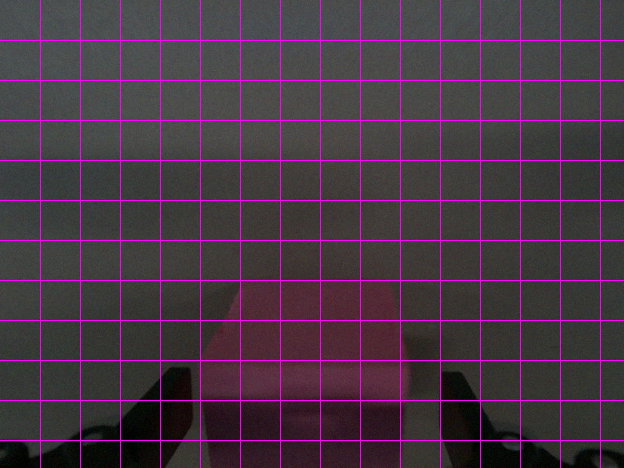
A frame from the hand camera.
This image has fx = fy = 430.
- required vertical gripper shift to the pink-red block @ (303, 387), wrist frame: up: 23 mm
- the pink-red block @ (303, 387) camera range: 119 mm
